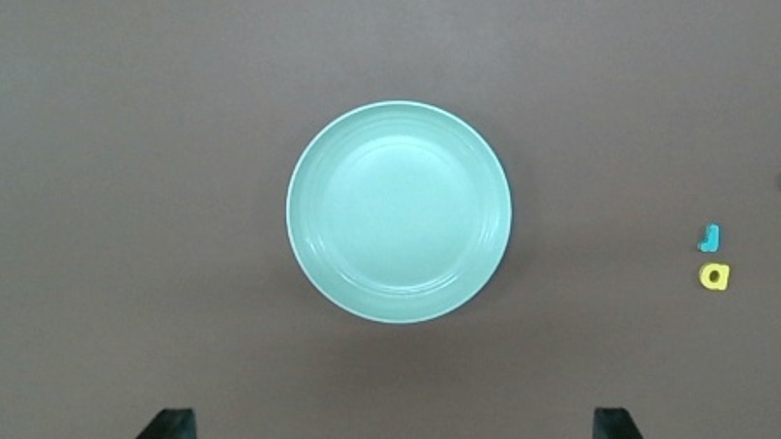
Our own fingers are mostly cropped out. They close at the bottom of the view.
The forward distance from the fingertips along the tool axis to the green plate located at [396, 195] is 44.8 centimetres.
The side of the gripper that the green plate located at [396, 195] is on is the left.
